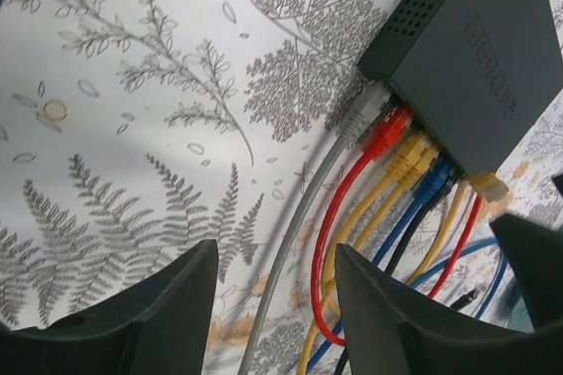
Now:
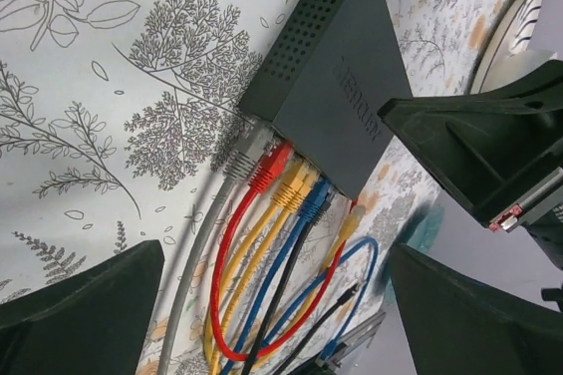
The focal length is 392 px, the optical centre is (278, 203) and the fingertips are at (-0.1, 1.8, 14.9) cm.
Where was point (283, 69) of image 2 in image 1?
[408, 25]
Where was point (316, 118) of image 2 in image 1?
[440, 81]
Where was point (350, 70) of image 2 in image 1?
[485, 31]
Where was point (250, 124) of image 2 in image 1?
[368, 85]
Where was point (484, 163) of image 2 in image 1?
out of view
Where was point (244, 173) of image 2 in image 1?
[357, 133]
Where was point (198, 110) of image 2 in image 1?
[317, 63]
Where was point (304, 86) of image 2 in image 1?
[429, 42]
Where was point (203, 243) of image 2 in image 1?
[308, 205]
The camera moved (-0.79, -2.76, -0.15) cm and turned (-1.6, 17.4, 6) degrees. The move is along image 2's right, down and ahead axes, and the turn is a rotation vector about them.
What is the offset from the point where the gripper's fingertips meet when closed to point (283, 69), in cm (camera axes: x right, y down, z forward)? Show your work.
Match in image 1: (408, 25)
Lens distortion: small
Without the rotation = (408, 25) rotated by (1.6, -17.4, -6) degrees = (267, 14)
Shift in y = 14 - 69 = -55 px
Pixels from centre = 14 - 203 = -189 px
Depth = (focal length × move down - pixels from centre × move ahead) / shift = (392 × (-2.76) - (-189) × (-0.15)) / (-55) = (-1081.92 - 28.35) / (-55) = -1110.27 / (-55) = 20.2 cm
Right of the camera = (x - centre x) × depth / focal length = (283 - 278) × 20.2 / 392 = 0.3 cm
Down from the camera = (y - centre y) × depth / focal length = (69 - 203) × 20.2 / 392 = -6.9 cm
From the fingertips = (right, down, depth) - fingertips = (0.3, -6.9, 20.2) - (-0.1, 1.8, 14.9) = (0.4, -8.7, 5.3) cm
Between the fingers? no
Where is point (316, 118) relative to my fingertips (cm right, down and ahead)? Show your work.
Match in image 1: (440, 81)
Lens distortion: small
Without the rotation = (440, 81) rotated by (1.6, -17.4, -6) degrees = (301, 68)
Shift in y = 68 - 118 = -50 px
Pixels from centre = 68 - 203 = -135 px
Depth = (focal length × move down - pixels from centre × move ahead) / shift = (392 × (-2.76) - (-135) × (-0.15)) / (-50) = (-1081.92 - 20.25) / (-50) = -1102.17 / (-50) = 22.0 cm
Right of the camera = (x - centre x) × depth / focal length = (316 - 278) × 22.0 / 392 = 2.1 cm
Down from the camera = (y - centre y) × depth / focal length = (118 - 203) × 22.0 / 392 = -4.8 cm
From the fingertips = (right, down, depth) - fingertips = (2.1, -4.8, 22.0) - (-0.1, 1.8, 14.9) = (2.2, -6.6, 7.1) cm
Between the fingers? no
